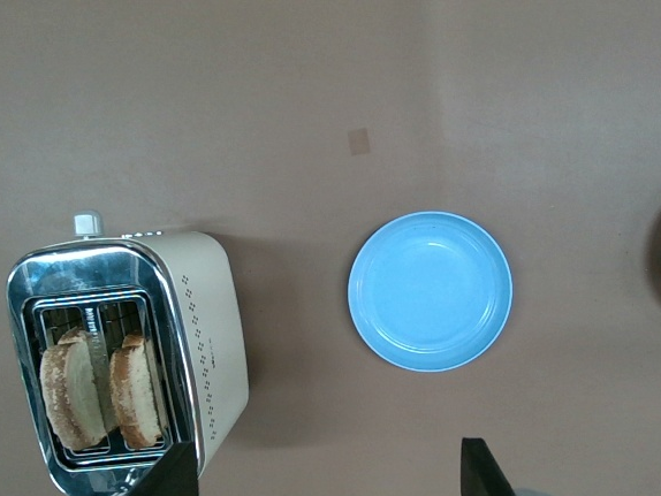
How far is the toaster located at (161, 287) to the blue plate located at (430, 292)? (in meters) approx. 0.312 m
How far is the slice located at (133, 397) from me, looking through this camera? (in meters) approx. 0.371 m
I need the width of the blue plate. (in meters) approx. 0.201 m
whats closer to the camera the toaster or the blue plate the toaster
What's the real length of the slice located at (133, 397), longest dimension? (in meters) approx. 0.092 m
